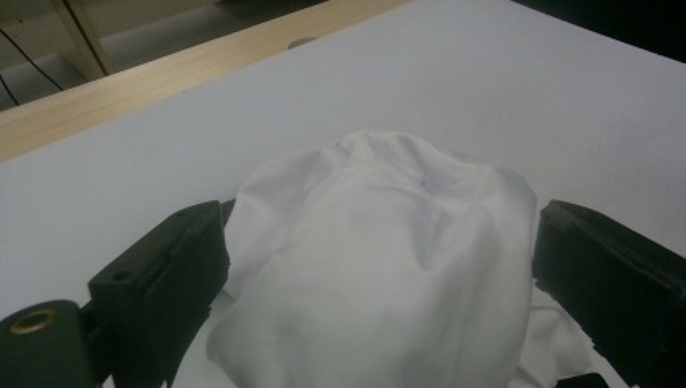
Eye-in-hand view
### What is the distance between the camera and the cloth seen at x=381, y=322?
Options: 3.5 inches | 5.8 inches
3.5 inches

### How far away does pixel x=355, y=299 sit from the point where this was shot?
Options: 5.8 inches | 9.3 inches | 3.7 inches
3.7 inches

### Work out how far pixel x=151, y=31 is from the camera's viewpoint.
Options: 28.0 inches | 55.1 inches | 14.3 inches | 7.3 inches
55.1 inches

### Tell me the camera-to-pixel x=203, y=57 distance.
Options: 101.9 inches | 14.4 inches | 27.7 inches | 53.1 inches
14.4 inches

